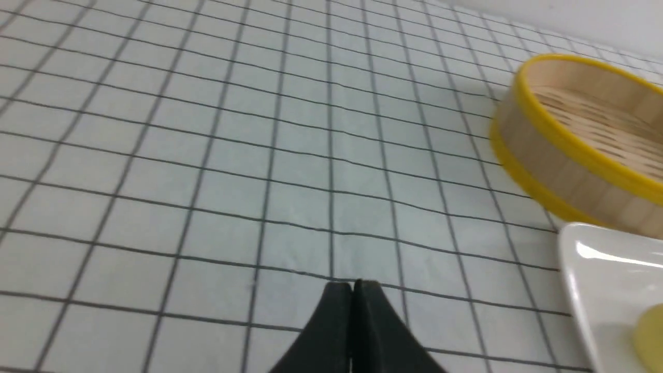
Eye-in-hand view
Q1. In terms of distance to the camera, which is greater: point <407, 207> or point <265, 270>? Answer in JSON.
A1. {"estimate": "point <407, 207>"}

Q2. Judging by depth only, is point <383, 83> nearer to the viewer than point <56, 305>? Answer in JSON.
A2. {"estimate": false}

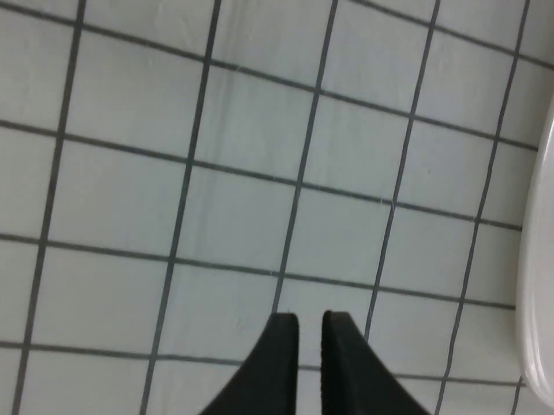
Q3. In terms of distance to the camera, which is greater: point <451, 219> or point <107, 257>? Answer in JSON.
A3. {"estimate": "point <451, 219>"}

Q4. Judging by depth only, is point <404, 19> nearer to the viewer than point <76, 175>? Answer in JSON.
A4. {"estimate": false}

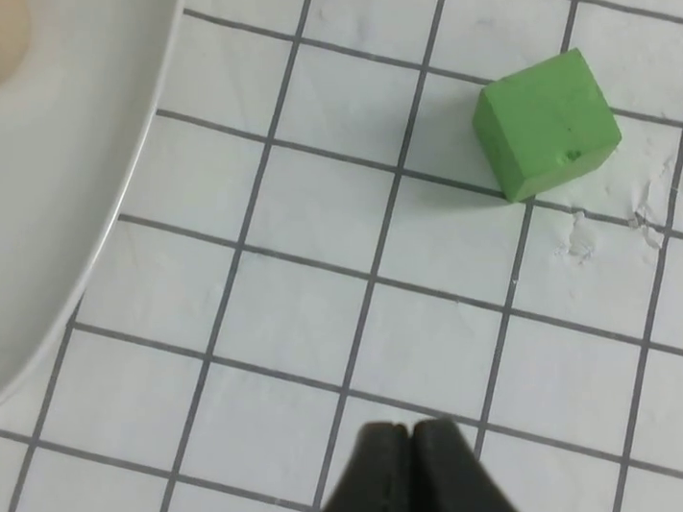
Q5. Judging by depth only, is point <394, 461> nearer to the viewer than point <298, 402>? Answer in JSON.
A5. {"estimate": true}

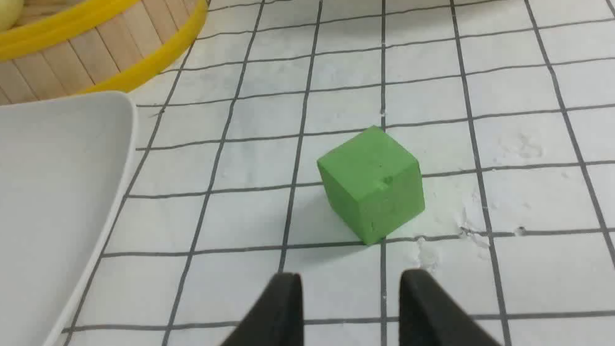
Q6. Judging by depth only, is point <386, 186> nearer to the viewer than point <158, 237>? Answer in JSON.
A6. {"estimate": true}

